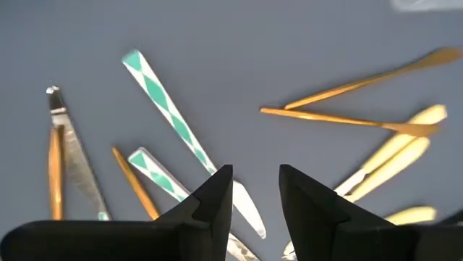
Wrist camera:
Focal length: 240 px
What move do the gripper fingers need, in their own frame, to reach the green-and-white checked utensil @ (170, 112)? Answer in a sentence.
Head 6.4 cm left, 0.4 cm up and 9.4 cm forward.

